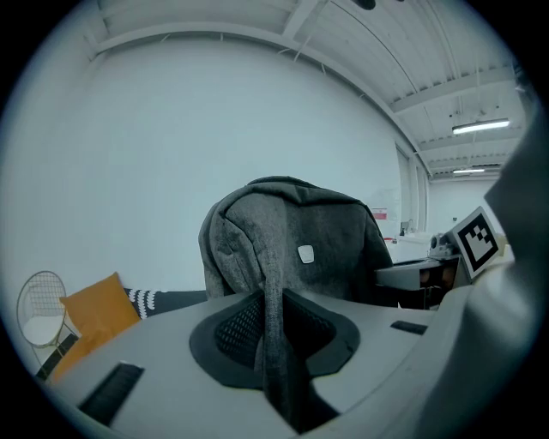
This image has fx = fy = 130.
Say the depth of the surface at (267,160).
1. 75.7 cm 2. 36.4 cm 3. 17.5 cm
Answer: 1
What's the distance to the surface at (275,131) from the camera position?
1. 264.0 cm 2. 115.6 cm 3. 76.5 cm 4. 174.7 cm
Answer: 3
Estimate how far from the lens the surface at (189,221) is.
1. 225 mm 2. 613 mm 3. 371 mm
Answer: 2
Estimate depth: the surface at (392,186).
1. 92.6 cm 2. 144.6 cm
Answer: 2
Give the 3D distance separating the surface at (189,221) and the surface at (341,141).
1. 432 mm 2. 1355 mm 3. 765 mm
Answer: 2
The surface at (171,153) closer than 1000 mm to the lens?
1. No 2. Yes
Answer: 2
